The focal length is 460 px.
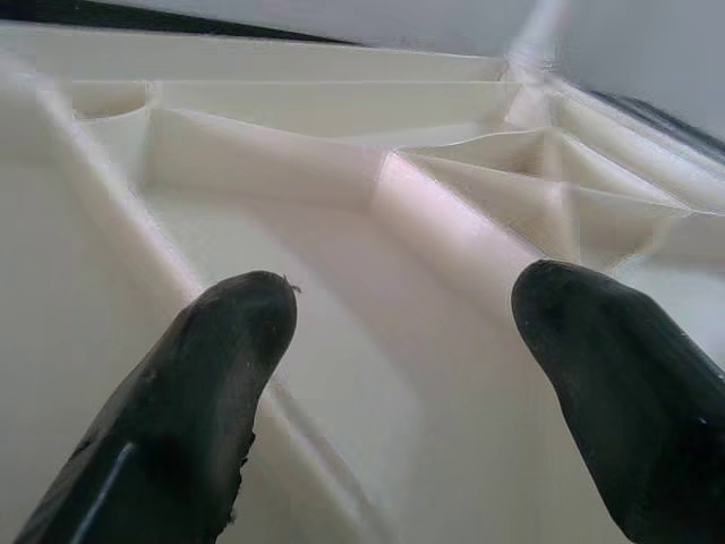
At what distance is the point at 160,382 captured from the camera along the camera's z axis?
61mm

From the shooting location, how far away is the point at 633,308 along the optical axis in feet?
0.232

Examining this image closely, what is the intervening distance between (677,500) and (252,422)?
0.211 ft

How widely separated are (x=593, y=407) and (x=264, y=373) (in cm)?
5.7

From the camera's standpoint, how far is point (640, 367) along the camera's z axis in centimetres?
6.4

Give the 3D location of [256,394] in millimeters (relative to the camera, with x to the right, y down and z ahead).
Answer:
(-20, 22, 83)

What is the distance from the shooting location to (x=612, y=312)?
0.071m

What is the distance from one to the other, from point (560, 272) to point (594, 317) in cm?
1.6

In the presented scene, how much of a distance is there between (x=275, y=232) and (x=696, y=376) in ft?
0.475

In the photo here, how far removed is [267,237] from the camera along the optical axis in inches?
6.86

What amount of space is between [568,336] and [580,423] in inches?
0.58

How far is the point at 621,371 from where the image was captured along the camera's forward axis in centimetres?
6.6

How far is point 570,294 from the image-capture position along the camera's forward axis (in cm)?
8.1

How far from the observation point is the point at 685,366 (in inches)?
2.40

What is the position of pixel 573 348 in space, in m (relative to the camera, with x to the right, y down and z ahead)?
(0.036, 0.013, 0.079)

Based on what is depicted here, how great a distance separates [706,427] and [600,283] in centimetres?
3.0

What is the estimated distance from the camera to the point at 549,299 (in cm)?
8.8

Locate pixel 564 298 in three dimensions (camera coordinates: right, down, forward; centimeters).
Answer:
(3.6, 0.5, 8.3)
